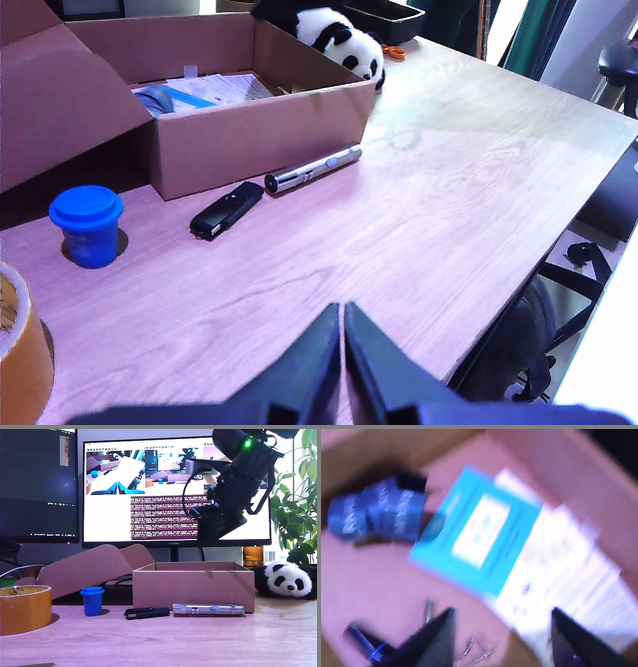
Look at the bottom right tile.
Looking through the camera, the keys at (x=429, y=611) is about 242 millimetres away.
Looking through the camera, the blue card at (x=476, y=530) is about 267 millimetres away.
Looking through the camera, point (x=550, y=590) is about 259 millimetres away.
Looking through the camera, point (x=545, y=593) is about 258 millimetres away.
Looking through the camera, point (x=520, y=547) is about 267 millimetres away.
